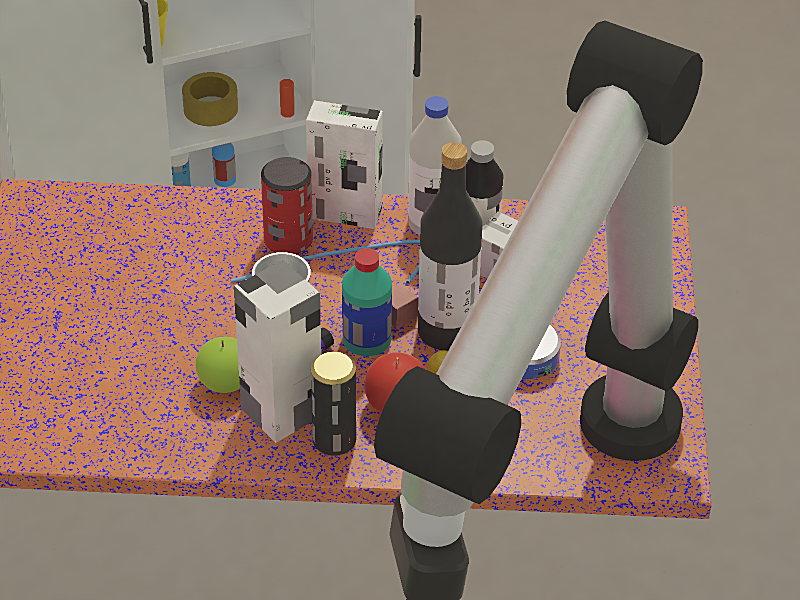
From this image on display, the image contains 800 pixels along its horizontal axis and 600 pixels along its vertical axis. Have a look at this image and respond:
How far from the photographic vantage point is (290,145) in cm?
406.3

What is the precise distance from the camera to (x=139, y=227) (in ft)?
8.985

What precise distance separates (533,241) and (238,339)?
2.033 ft

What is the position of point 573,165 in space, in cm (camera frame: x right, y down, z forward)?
(16.4, -12.7, 192.0)

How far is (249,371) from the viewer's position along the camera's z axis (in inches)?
95.64

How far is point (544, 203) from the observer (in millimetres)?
1909

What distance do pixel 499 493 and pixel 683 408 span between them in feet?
0.892

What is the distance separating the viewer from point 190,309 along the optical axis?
2.627m

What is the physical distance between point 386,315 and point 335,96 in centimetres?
126.7

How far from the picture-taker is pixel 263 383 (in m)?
2.412

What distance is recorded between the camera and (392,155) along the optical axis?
364.1cm

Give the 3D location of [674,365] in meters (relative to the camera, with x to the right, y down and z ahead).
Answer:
(0.320, 0.076, 2.359)

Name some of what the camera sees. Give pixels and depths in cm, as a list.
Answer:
- box [345, 163]: 267.1 cm

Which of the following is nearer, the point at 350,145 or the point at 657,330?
the point at 657,330

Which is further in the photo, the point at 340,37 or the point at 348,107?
the point at 340,37

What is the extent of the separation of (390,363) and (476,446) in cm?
67.2

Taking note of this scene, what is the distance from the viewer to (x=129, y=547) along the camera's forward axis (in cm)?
338.4
